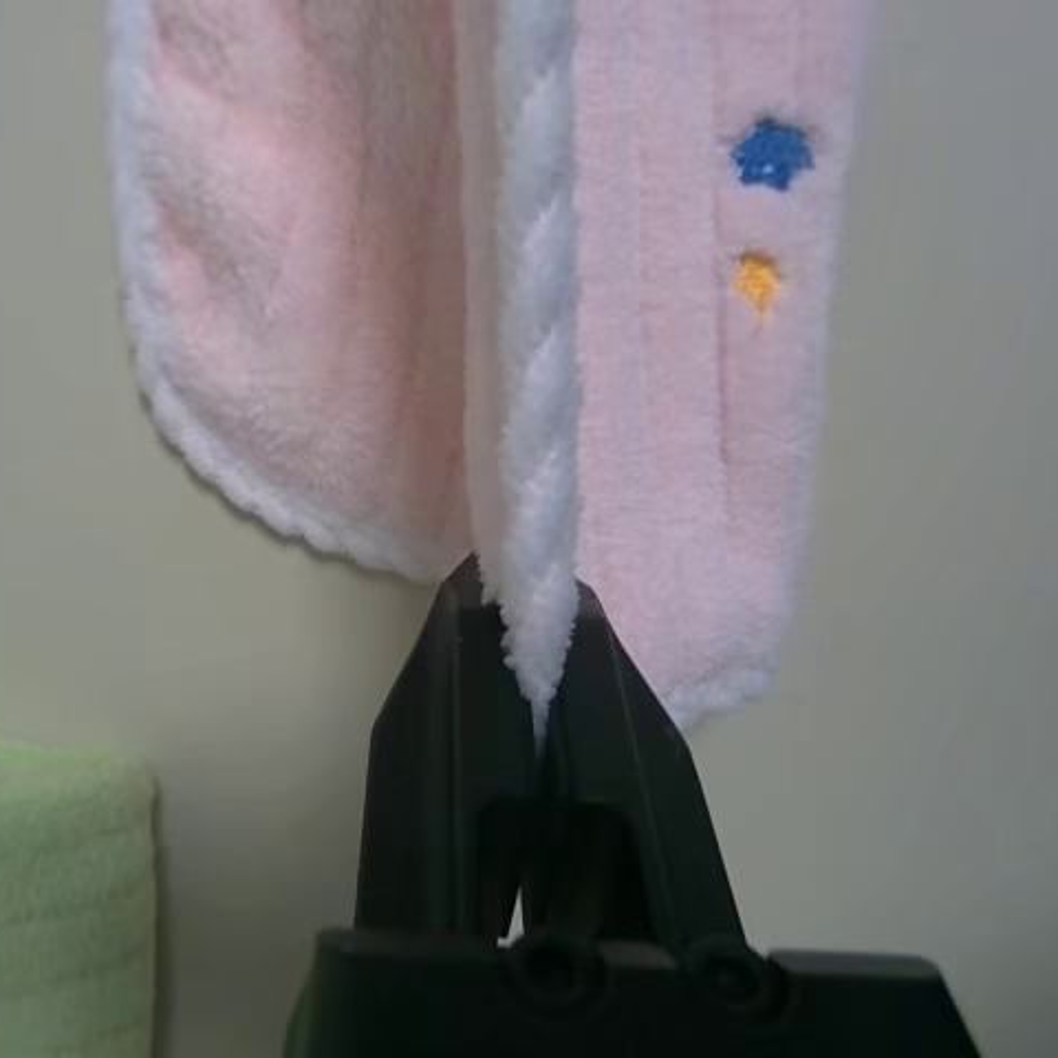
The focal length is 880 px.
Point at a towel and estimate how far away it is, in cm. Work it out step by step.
Pixel: (406, 340)
Opposite edges: (137, 362), (821, 362)
Size in the image = 821 - 137 = 684 px
Actual size ≈ 11.7 cm
Depth = focal length * actual size / size in the image = 880 * 11.7 / 684 = 15.1 cm
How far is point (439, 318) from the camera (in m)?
0.141
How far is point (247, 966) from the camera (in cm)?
17.9
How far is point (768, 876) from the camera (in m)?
0.180
